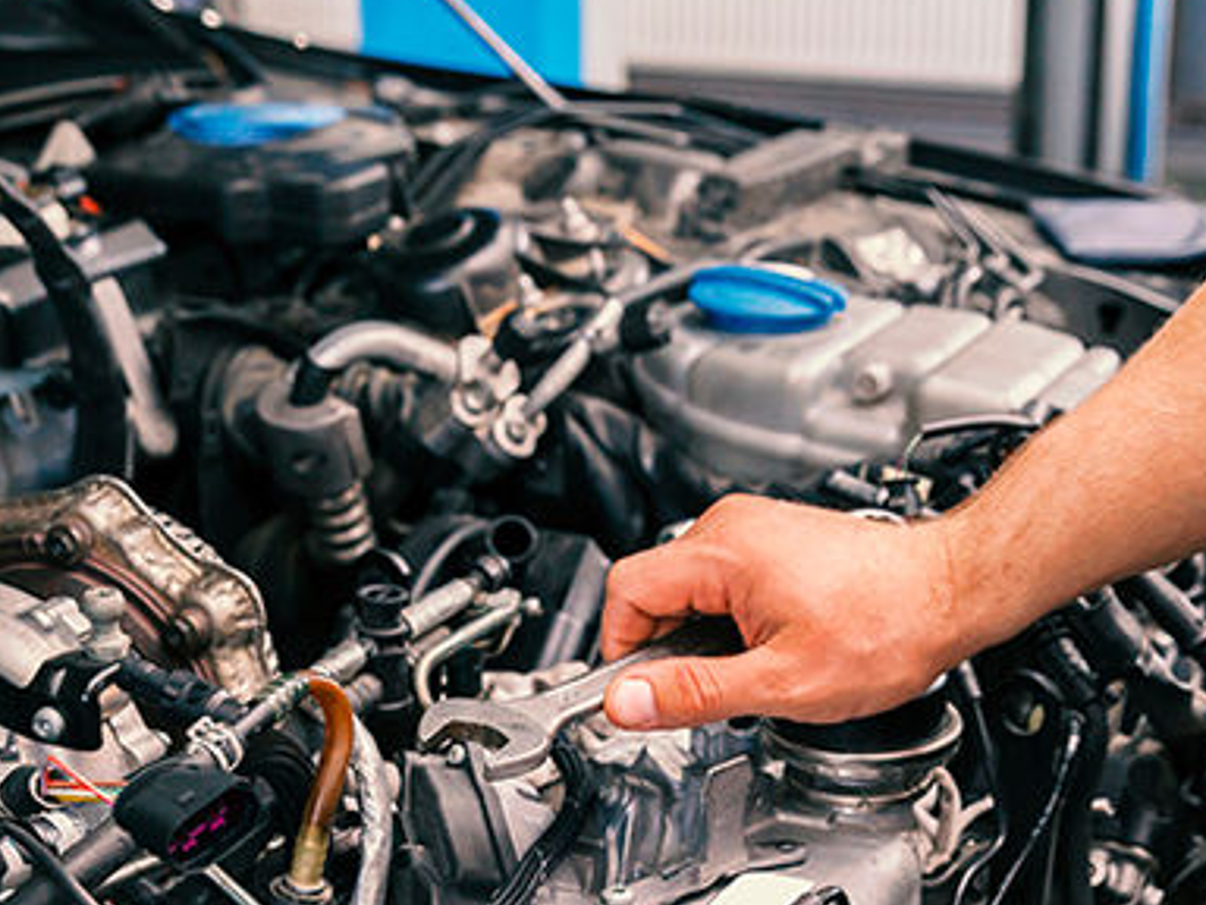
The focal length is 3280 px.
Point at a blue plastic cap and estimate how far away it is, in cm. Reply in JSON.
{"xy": [249, 120], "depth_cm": 164.9}
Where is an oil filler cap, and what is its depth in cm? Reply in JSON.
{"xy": [764, 300], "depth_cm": 153.6}
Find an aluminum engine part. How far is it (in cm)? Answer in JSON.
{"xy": [855, 384], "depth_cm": 150.5}
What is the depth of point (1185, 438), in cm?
124.6
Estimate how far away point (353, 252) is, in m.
1.666
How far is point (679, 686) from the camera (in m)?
1.250
